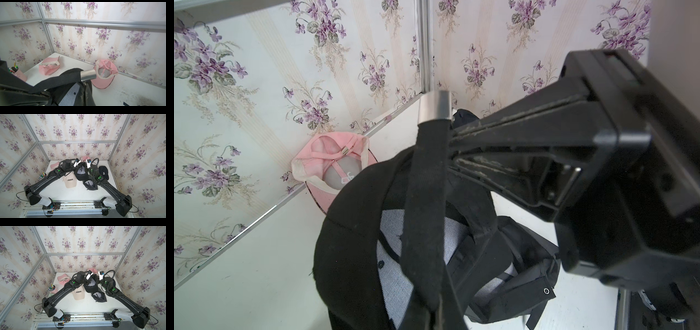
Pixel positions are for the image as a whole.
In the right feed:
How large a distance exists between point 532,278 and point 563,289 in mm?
90

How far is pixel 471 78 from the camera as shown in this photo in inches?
26.61

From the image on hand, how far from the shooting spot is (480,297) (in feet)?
1.108

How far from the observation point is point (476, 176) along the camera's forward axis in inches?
4.52

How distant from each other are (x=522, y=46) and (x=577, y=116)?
57.3 cm

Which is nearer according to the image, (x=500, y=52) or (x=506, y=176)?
(x=506, y=176)

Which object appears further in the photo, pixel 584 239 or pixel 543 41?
pixel 543 41

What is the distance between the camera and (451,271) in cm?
17.7

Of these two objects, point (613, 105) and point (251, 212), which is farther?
point (251, 212)

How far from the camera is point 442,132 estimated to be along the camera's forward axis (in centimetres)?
8.8

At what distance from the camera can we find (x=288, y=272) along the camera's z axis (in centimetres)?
38.3

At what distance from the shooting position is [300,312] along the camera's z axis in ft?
1.133

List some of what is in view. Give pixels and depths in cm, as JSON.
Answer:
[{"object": "silver buckle", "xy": [434, 105], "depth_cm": 9.7}]

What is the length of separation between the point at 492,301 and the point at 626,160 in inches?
13.02

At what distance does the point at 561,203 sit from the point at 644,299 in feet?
1.507

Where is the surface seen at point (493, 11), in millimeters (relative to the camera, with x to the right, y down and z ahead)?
(157, -402, 517)

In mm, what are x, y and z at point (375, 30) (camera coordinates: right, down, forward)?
(-179, -362, 530)

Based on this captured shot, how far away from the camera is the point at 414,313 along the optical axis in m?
0.063
